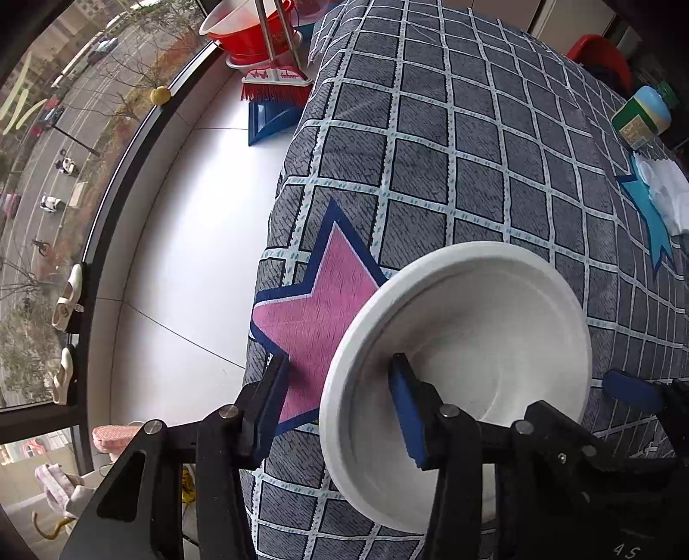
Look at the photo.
Q1. Locate a pink star and estimate the distance from the camera (cm).
A1. x=310, y=318, 13 centimeters

Q2. Estimate the camera's range to the surface at x=538, y=221. Round it.
A2. approx. 14 centimeters

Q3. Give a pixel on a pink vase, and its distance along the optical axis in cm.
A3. The camera can't see the pink vase from here.

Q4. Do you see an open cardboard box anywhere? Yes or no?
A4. no

Q5. Give a pixel on the blue dustpan, and its distance along the optical axis in cm.
A5. x=269, y=122, 73 centimeters

Q6. What's the range from the camera to the checked tablecloth seen at x=473, y=172? Round it.
A6. approx. 14 centimeters

Q7. How far away from the viewer does the surface at x=234, y=308 sit? Round it.
A7. approx. 71 centimeters

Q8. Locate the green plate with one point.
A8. I can't see the green plate here.

Q9. Find the white bowl and give the pixel.
A9. x=469, y=344

